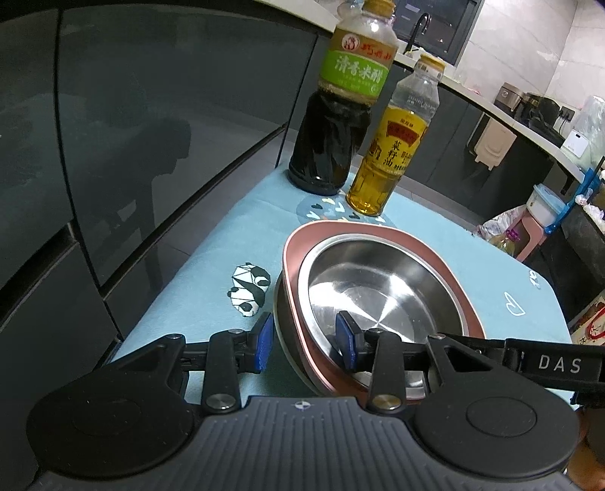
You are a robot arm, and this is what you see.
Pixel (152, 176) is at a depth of 301 mm.
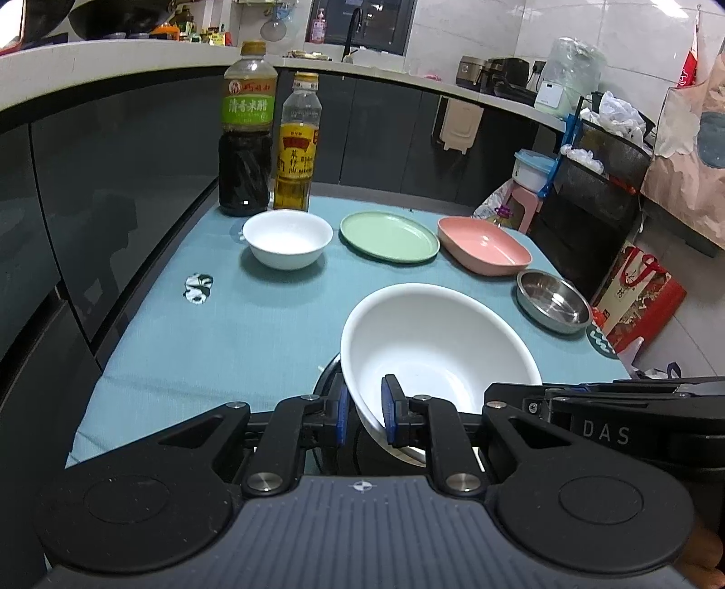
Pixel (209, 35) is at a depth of 1106 mm.
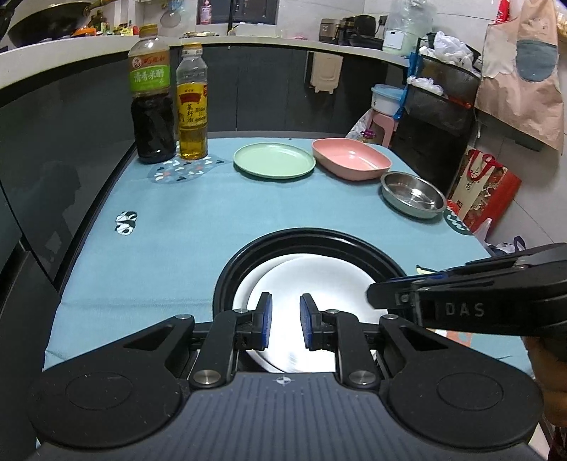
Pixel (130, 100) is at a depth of 657 mm.
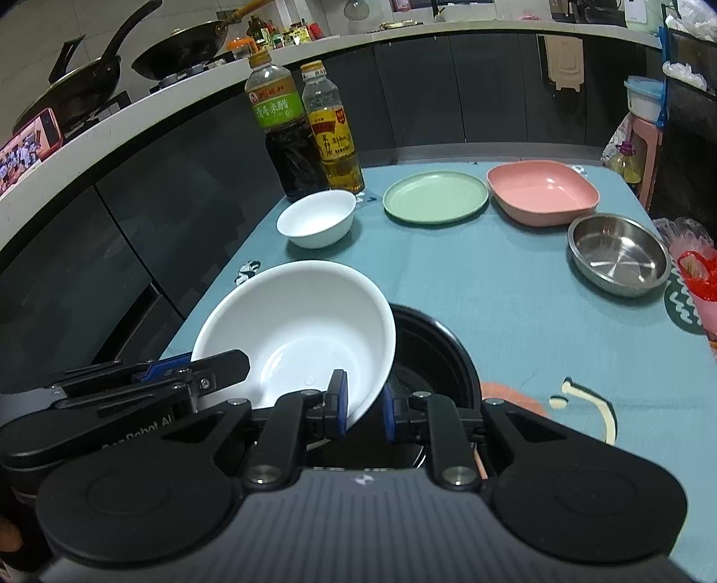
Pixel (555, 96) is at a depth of 1205 mm.
